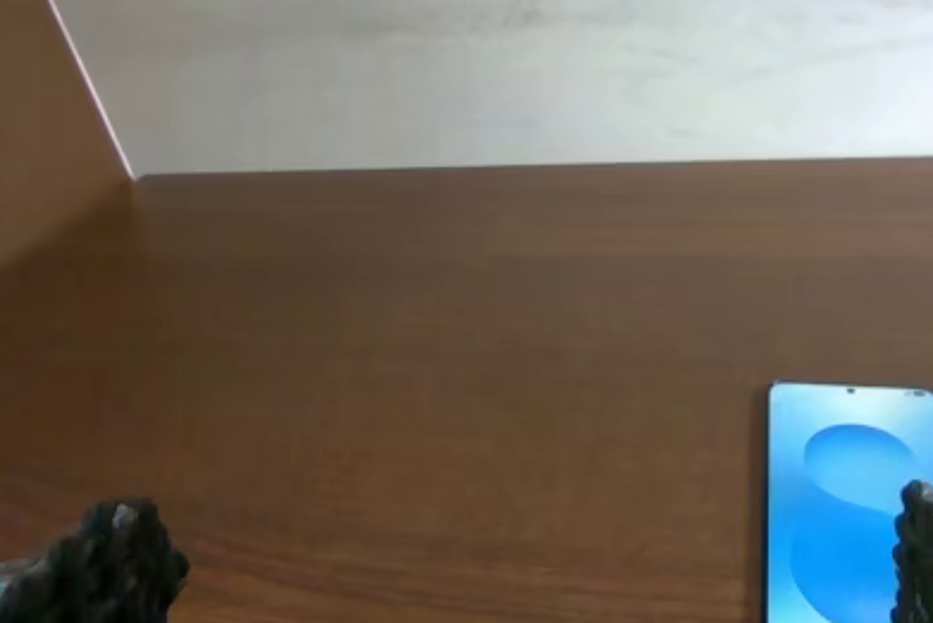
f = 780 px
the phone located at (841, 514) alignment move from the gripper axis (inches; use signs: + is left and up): -4.5, -5.6
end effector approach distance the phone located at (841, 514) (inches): 5.9
